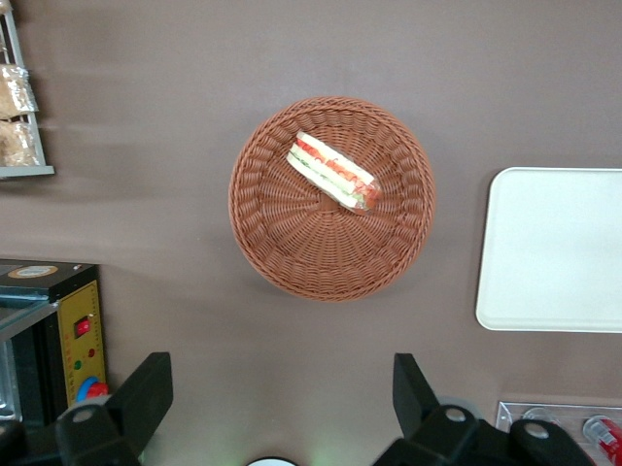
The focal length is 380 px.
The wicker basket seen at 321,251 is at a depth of 59.5 cm.
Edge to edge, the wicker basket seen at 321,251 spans 28.9 cm.
